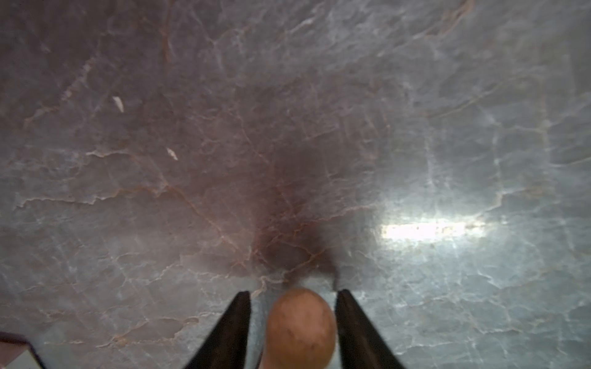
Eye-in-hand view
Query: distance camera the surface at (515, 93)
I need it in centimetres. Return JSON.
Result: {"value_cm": 6.7}
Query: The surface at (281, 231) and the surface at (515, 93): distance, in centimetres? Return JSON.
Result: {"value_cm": 9.5}
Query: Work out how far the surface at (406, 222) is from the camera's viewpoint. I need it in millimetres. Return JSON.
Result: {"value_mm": 86}
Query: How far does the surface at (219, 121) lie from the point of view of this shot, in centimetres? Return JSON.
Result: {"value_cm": 8.4}
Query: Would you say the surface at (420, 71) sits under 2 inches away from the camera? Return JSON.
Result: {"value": false}
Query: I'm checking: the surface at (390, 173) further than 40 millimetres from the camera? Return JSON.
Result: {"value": true}
